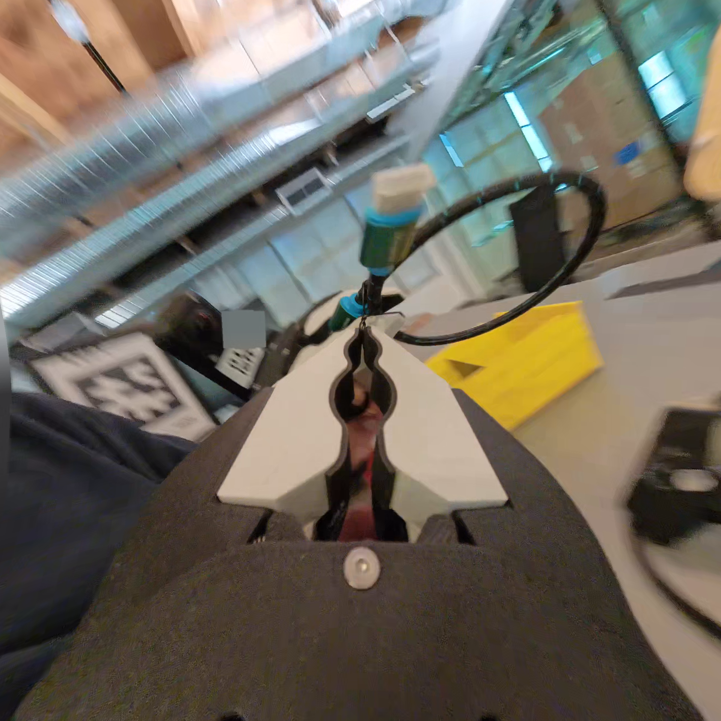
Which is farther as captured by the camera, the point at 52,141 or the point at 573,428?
the point at 52,141

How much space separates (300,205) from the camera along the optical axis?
172.21 inches

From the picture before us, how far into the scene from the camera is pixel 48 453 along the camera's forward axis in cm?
25.6

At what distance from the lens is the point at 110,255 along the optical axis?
2.930 meters

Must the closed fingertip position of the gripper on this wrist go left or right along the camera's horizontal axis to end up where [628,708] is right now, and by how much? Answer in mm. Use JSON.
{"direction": "right", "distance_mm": 32}

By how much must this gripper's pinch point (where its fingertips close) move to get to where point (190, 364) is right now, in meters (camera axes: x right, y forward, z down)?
(-0.124, 0.066, 0.018)

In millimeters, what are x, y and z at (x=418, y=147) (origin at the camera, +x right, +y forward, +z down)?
(871, 4543, -3201)

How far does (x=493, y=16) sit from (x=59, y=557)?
4.239 metres

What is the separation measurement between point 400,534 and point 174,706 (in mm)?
269

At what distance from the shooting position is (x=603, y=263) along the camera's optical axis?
10.150 feet

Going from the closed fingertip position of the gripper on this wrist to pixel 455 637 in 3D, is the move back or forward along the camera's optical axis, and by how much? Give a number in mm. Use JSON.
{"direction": "back", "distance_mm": 110}

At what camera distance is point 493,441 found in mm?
78

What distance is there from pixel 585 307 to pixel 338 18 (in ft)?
9.915

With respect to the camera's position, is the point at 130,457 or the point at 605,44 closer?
the point at 130,457

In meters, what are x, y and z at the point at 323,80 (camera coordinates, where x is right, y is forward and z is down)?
(-0.388, 3.138, -2.901)

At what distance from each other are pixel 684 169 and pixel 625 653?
6.991 feet

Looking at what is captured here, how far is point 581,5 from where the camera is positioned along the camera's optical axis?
2546 mm

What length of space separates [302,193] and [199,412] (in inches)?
175.02

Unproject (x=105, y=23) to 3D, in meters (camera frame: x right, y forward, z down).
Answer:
(-1.718, 2.036, -2.266)

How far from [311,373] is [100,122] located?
3.130m

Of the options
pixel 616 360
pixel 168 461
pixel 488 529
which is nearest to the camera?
pixel 488 529

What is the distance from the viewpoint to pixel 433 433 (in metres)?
0.079

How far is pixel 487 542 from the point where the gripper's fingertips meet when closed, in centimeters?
11.0

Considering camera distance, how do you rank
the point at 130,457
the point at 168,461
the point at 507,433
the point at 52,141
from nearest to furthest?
the point at 507,433, the point at 130,457, the point at 168,461, the point at 52,141

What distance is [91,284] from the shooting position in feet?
10.184

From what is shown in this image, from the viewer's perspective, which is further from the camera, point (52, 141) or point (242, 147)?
point (242, 147)

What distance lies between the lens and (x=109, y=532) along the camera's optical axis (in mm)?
231
